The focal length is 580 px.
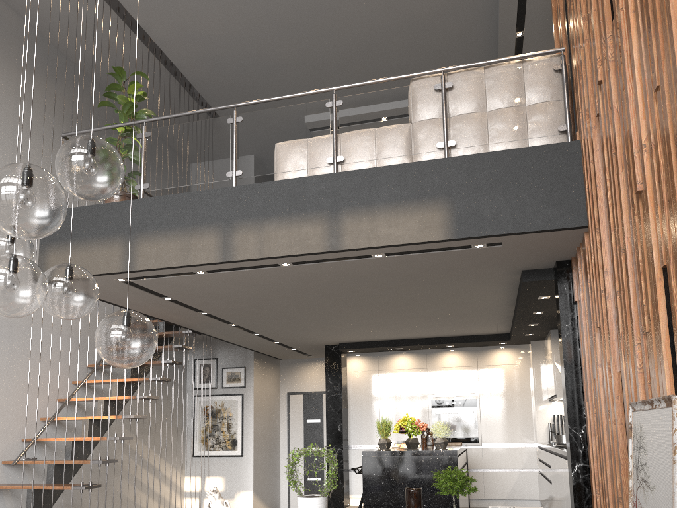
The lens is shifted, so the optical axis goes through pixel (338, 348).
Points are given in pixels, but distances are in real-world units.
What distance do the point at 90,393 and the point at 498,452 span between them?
5.54 meters

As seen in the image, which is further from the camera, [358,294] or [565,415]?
[358,294]

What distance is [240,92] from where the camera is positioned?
7.92m

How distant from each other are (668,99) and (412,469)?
12.9ft

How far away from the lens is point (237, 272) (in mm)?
4752

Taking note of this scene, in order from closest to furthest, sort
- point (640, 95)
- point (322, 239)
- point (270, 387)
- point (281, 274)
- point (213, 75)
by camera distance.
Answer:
point (640, 95), point (322, 239), point (281, 274), point (213, 75), point (270, 387)

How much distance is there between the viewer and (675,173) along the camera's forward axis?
81.0 inches

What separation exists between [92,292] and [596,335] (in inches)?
118

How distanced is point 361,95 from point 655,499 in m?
3.46

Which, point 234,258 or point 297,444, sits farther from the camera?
point 297,444

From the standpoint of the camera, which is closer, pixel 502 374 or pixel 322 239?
pixel 322 239

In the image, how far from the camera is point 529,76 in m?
4.10

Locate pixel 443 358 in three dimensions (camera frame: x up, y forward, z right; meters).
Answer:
(-0.15, 8.62, 1.56)

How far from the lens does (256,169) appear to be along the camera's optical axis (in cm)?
456

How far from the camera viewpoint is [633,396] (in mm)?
2830

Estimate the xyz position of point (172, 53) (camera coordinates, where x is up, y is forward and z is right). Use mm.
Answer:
(3602, 7085, -2028)

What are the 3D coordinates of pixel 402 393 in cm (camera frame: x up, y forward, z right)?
(-69, 871, 96)

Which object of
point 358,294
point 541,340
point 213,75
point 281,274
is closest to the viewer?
point 281,274

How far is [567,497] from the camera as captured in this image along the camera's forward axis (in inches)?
191

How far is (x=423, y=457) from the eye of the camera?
541 cm

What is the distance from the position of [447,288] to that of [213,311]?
8.26ft

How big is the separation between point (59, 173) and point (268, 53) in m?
5.85

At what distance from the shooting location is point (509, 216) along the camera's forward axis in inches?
155
